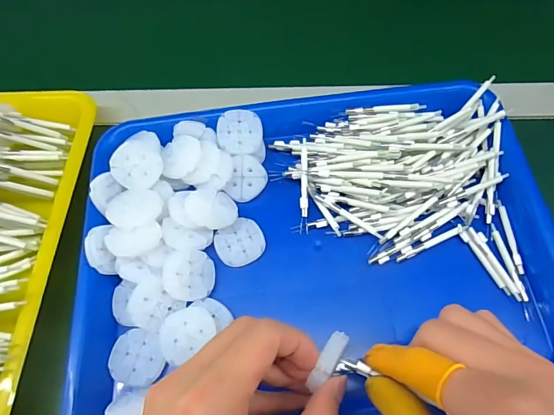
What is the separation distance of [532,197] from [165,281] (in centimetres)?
27.0

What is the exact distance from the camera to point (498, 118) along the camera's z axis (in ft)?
0.973

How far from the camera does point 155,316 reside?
0.272 meters

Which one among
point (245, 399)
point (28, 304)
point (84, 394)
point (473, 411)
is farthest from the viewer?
point (28, 304)

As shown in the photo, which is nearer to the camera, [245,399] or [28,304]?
[245,399]

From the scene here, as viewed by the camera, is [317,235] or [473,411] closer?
[473,411]

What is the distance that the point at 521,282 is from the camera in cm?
26.3

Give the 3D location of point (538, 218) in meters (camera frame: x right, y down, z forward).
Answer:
(0.191, 0.008, 0.271)

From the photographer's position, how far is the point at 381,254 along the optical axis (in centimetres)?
28.3

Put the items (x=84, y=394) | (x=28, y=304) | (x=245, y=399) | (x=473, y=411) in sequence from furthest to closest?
(x=28, y=304)
(x=84, y=394)
(x=245, y=399)
(x=473, y=411)

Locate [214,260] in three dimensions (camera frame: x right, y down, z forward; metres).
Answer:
(-0.043, 0.038, 0.288)

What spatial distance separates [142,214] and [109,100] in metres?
0.136

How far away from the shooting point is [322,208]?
0.300 m

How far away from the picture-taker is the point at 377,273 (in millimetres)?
279

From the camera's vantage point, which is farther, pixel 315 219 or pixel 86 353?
pixel 315 219

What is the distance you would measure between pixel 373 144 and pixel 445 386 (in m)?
0.185

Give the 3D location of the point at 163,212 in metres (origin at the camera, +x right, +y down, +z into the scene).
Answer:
(-0.079, 0.004, 0.294)

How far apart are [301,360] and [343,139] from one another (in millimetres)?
177

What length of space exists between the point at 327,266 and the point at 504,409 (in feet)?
0.520

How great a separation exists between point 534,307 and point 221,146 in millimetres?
258

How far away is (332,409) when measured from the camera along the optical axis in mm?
197

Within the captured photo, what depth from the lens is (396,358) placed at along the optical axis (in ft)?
0.622

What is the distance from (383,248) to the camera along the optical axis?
0.936 feet
